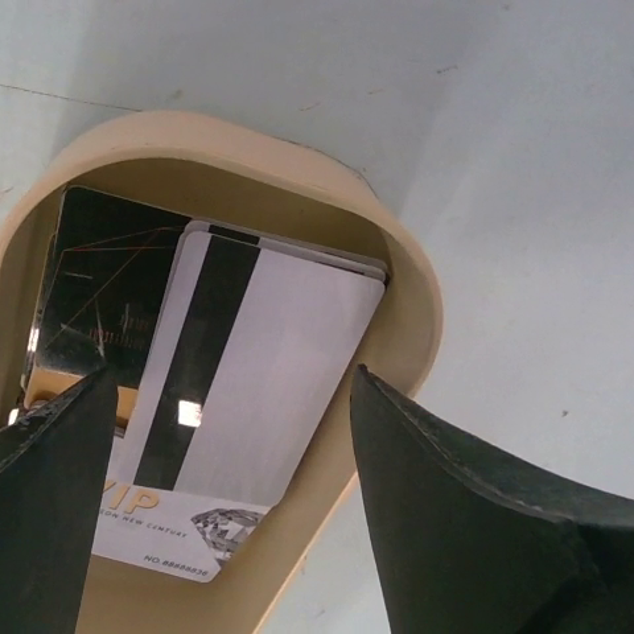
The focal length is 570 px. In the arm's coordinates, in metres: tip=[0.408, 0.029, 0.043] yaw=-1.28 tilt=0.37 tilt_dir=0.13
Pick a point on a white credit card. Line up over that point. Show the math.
White credit card: pixel (268, 311)
Spot straight below the gripper: (229, 366)
Offset right in the picture ≈ 0.010 m
Offset up in the picture ≈ 0.017 m
Picture right, in the arm's axes = (cos(yaw), sin(yaw)) = (cos(-1.28), sin(-1.28)) = (0.287, -0.958)
Picture up, in the arm's axes = (-sin(yaw), cos(yaw)) = (0.958, 0.287)
Move = offset right × picture right + offset up × picture up = 0.010 × (0.287, -0.958) + 0.017 × (0.958, 0.287) = (0.019, -0.005) m
Target = tip + move = (0.408, 0.029) + (0.019, -0.005) = (0.427, 0.024) m
Length of the move = √(0.019² + (-0.005)²) = 0.01965 m
Lined up before the move (within 0.02 m)? 0.01965 < 0.02, so yes
